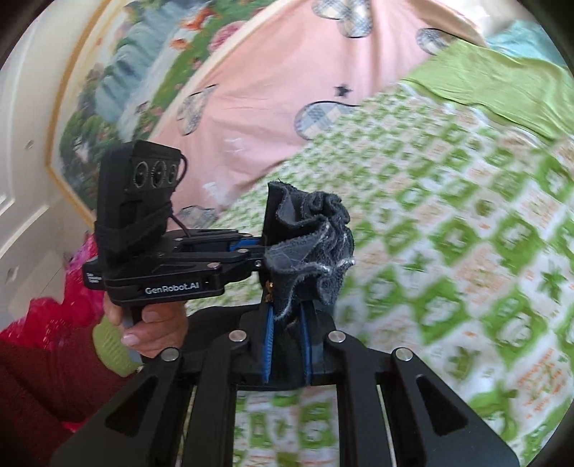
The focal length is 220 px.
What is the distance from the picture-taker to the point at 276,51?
470mm

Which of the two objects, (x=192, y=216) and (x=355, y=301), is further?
(x=192, y=216)

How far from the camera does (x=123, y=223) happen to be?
0.114 meters

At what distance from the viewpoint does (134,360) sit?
0.171m

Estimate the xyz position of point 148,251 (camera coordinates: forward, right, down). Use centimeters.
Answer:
(14.4, -10.2, 1.1)

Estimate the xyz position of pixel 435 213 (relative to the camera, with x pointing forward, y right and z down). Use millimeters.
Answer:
(181, 150, -23)

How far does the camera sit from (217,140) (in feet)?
2.003

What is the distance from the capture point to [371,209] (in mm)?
277

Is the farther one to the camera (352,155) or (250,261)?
(352,155)

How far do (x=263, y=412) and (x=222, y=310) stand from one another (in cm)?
21.6

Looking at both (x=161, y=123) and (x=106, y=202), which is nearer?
(x=106, y=202)

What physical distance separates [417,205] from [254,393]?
11.06 inches

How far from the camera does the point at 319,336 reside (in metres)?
0.081

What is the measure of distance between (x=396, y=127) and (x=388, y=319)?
1.226 ft

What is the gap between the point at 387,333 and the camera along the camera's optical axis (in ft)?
0.483

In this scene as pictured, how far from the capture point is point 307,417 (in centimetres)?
14.0

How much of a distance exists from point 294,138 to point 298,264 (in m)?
0.582

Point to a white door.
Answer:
(22, 180)
